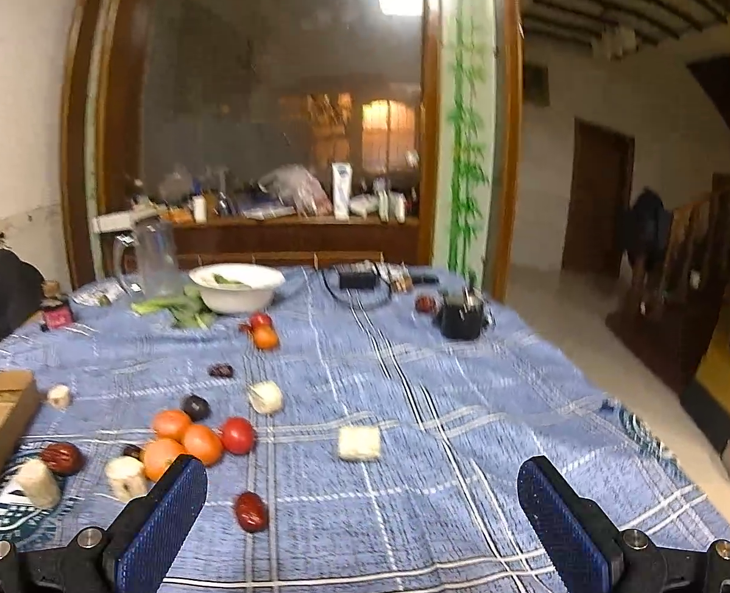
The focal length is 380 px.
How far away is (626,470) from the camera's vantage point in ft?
0.74

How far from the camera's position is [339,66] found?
1.13 m

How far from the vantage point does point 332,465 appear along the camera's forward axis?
0.881 feet

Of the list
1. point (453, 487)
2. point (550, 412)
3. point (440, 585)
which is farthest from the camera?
point (550, 412)

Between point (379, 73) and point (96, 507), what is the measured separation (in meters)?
1.34

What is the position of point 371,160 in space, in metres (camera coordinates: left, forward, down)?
(-0.022, 1.235, -0.471)

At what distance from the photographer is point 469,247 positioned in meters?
1.28

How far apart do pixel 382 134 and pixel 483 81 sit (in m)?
0.41

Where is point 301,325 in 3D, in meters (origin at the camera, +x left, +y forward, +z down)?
(0.090, 0.530, 0.040)

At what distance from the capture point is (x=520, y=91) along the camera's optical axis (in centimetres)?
97.3

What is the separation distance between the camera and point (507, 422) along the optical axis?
307mm

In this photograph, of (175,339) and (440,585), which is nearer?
(440,585)

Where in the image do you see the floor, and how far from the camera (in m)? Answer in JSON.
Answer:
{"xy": [673, 416], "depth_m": 1.568}

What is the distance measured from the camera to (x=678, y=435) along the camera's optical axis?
55.52 inches

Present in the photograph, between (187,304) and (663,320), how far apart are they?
3.32 metres

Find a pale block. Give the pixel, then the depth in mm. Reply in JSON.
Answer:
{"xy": [359, 443], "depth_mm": 270}

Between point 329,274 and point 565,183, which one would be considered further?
point 565,183

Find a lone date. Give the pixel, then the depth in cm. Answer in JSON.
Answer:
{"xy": [251, 512], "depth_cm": 20.3}

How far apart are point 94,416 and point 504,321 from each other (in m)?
0.56

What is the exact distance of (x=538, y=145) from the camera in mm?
3882
